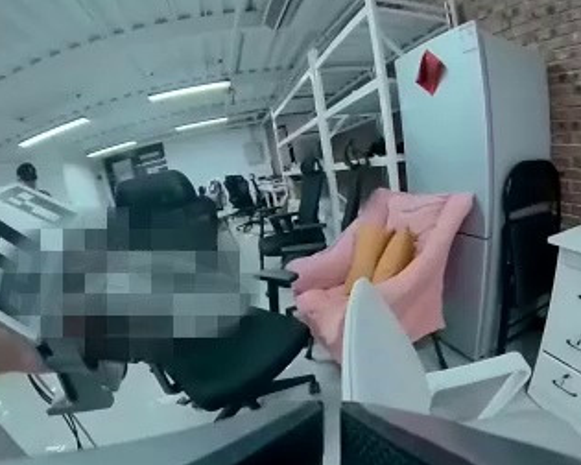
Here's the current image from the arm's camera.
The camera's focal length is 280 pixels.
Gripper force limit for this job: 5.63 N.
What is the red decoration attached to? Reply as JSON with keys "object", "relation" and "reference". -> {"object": "red decoration", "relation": "on", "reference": "fridge"}
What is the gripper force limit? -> 5.63 N
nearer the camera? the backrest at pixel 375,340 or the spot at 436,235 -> the backrest at pixel 375,340
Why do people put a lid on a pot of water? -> A lid traps heat, so the water boils faster.
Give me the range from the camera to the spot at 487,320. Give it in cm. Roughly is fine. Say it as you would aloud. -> one hundred five centimetres
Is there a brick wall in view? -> Yes, there is.
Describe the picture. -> An office-like room with several chairs, including a pink one with yellow cushions, beside a tall pale fridge, white shelving and a brick wall, with part of the view pixelated.
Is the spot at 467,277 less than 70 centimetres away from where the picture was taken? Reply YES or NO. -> NO
